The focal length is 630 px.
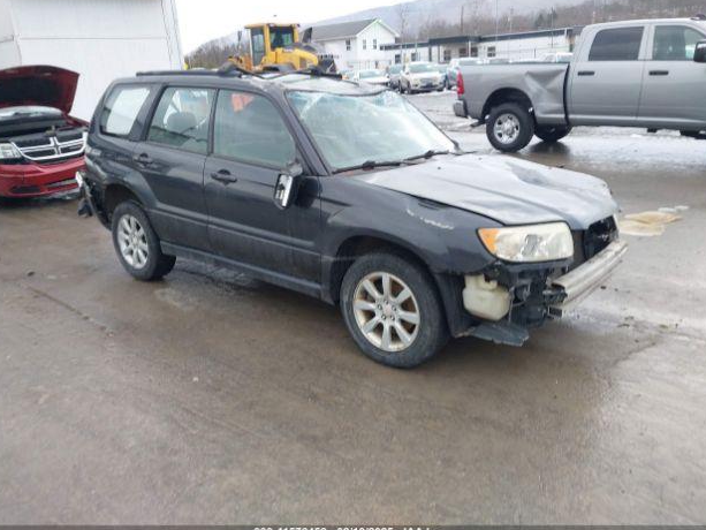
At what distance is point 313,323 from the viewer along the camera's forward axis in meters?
4.65

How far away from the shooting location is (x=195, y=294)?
210 inches

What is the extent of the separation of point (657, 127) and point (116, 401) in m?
8.93

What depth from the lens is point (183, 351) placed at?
4.25 meters

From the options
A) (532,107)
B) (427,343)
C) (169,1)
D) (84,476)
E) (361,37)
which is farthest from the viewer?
(361,37)

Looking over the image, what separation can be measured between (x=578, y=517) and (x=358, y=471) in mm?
975

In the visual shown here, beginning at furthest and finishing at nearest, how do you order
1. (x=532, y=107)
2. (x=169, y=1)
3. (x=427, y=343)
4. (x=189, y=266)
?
(x=169, y=1) → (x=532, y=107) → (x=189, y=266) → (x=427, y=343)

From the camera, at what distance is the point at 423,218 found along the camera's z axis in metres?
3.54

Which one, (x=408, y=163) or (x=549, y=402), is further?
(x=408, y=163)

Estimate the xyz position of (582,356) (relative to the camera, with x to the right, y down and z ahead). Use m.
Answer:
(1.44, 0.58, 3.95)

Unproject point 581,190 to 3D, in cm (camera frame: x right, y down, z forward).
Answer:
(149, -49, 411)

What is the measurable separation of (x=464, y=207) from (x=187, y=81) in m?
2.69

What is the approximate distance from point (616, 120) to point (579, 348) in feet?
23.0

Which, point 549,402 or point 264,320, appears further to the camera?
point 264,320

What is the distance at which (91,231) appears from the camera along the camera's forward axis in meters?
7.81

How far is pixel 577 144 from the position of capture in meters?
12.1

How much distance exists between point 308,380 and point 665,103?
7.94 m

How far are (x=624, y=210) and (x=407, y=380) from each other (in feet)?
15.4

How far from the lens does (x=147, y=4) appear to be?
15837 millimetres

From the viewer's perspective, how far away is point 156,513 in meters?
2.72

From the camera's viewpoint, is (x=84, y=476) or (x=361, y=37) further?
(x=361, y=37)

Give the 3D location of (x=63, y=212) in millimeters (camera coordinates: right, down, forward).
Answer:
(-4159, -754, 9026)

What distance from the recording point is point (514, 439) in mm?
3143
